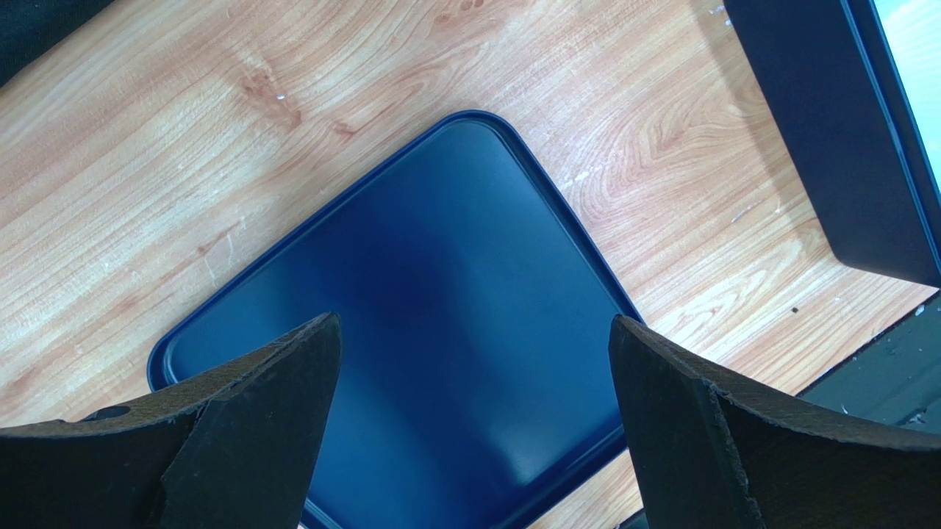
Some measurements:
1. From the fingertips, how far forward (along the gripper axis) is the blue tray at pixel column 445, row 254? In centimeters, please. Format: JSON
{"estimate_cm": 6.2}
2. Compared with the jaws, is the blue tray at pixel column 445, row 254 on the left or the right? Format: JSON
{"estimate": "left"}
